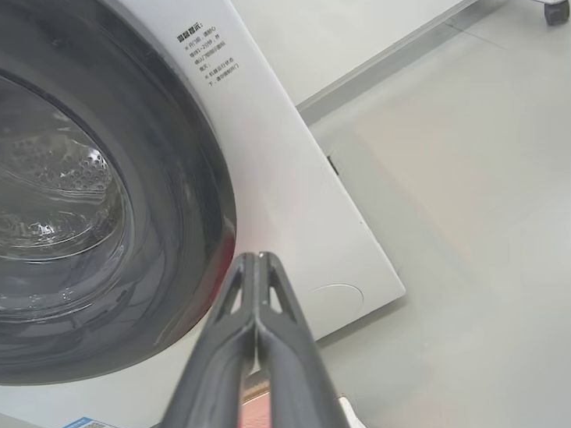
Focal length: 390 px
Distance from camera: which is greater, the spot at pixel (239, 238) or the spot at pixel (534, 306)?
spot at pixel (534, 306)
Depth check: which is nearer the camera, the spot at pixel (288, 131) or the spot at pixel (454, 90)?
spot at pixel (288, 131)
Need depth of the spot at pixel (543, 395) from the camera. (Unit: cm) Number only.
42.4
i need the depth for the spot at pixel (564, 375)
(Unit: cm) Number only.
42.7
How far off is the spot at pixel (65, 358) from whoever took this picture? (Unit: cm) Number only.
43.8
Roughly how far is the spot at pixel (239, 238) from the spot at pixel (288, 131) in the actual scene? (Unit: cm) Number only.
13.0
